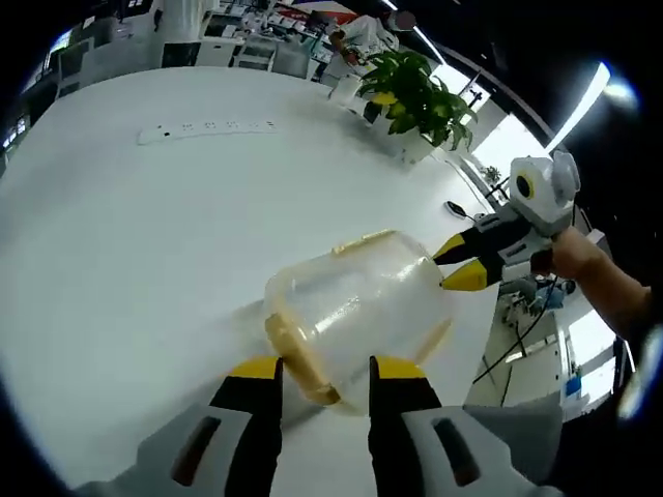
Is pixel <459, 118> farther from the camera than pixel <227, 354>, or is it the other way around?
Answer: It would be pixel <459, 118>.
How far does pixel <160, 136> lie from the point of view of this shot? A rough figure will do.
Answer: Close to 23 cm.
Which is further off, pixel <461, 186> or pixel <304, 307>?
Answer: That would be pixel <461, 186>.
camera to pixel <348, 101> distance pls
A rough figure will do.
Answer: It's 72 cm away.
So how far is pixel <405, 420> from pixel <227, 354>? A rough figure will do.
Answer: Approximately 15 cm.
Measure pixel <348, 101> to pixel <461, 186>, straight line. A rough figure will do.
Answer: About 70 cm apart.
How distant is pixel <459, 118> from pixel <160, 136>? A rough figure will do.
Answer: Straight line: 67 cm.
